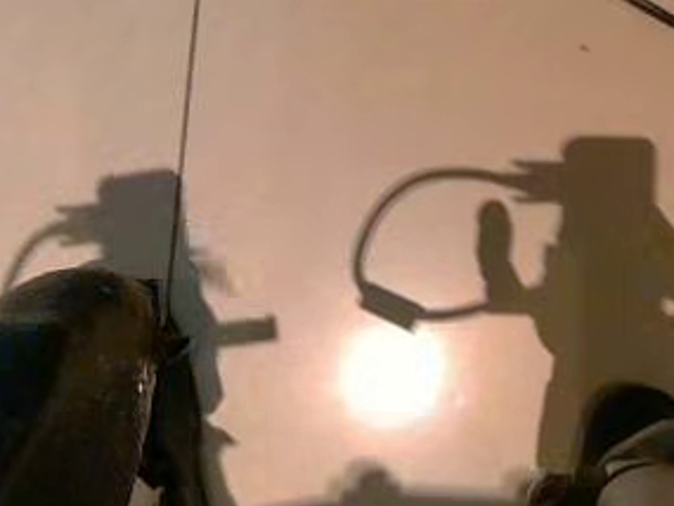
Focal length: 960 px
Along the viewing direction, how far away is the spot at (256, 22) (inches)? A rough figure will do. Maybe 25 in.
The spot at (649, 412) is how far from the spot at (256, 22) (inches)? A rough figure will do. Roughly 14 in.
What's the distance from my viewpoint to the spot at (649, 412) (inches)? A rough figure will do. Roughly 22 in from the viewpoint.
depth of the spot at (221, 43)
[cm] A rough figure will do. I'd estimate 64 cm.
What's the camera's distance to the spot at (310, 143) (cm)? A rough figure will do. 63 cm.
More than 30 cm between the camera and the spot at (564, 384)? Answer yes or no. Yes
